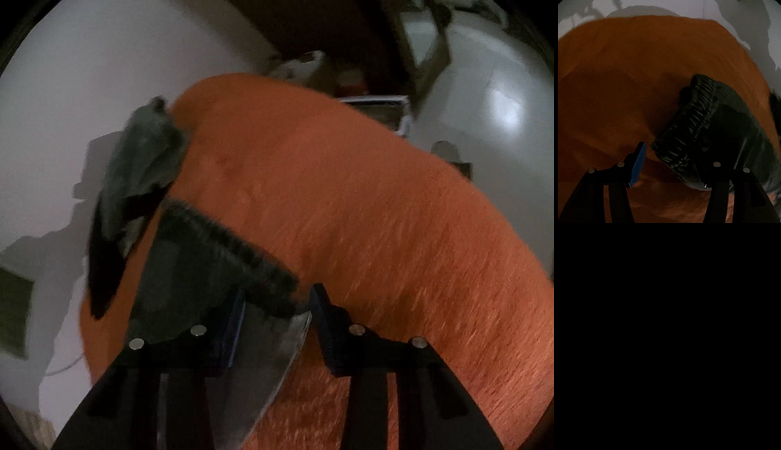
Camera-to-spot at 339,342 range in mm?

78

